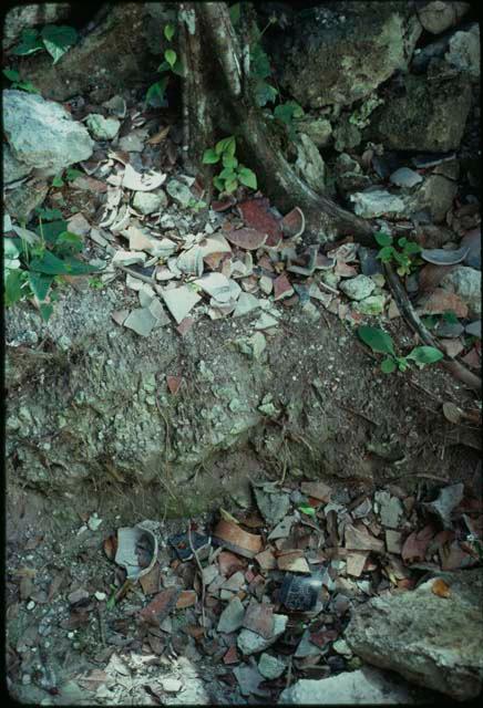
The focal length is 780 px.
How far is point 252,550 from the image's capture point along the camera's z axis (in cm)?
377

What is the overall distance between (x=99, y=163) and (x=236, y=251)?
814mm

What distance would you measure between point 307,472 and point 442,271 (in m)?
1.21

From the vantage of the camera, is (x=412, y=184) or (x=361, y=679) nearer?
(x=361, y=679)

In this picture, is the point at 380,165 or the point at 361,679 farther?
the point at 380,165

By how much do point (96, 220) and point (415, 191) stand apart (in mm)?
1642

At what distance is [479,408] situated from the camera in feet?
12.6

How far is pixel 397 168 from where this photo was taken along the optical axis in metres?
4.13

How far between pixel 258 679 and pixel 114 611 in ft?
2.37

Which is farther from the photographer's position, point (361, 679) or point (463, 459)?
point (463, 459)

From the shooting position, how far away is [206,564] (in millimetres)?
3732

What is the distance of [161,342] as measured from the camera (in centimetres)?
366

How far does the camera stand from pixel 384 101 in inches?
161

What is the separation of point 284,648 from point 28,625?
115 cm

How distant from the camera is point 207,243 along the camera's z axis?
381 centimetres

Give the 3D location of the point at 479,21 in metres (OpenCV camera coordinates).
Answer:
(1.23, -1.72, 4.02)

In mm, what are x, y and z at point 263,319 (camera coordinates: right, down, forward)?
(105, -170, 3797)

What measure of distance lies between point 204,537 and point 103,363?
98cm

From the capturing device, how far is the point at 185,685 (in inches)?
130

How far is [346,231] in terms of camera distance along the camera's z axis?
399cm

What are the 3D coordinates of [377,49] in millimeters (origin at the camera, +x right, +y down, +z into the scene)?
(690, -1551, 3967)
